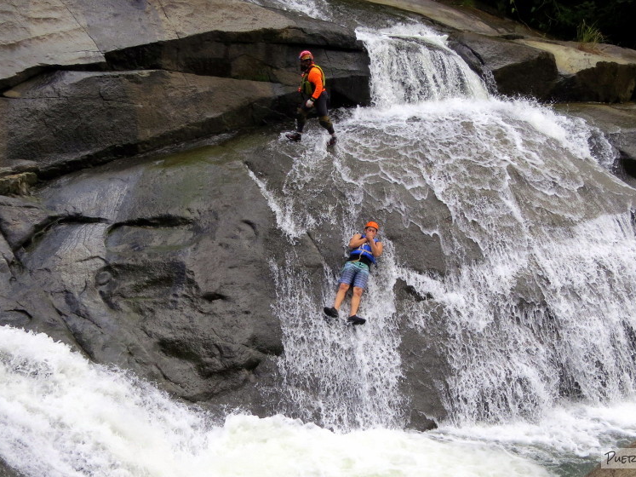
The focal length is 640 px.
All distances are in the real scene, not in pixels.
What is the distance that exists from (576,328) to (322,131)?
15.3 ft

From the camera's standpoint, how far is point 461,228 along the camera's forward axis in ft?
27.7

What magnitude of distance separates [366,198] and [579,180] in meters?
3.64

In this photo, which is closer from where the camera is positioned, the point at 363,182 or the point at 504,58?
the point at 363,182

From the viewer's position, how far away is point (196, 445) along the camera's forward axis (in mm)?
6204

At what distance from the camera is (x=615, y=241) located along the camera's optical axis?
913 centimetres

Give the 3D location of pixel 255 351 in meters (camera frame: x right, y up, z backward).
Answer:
(-0.70, -1.27, -7.19)

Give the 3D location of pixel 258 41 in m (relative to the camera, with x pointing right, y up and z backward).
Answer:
(-0.97, 3.21, -10.39)

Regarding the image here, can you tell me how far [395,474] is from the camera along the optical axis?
599 cm

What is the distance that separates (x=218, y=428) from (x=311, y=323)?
5.47 ft

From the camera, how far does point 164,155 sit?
921cm

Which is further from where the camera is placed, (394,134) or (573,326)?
(394,134)

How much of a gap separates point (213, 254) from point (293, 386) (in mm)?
1831

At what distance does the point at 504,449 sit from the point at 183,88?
6.74 m

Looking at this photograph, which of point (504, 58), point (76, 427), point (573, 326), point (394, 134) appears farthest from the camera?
point (504, 58)

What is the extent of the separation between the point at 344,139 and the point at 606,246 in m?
4.11

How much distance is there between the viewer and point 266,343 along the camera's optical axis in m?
7.27

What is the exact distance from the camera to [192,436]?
630 centimetres

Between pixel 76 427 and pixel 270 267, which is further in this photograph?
pixel 270 267

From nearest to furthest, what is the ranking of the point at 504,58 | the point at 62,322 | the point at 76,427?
the point at 76,427 < the point at 62,322 < the point at 504,58

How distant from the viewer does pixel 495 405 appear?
7.38 m

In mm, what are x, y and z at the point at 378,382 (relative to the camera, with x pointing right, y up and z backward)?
(693, -1651, -7267)

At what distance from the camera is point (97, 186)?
27.6 ft
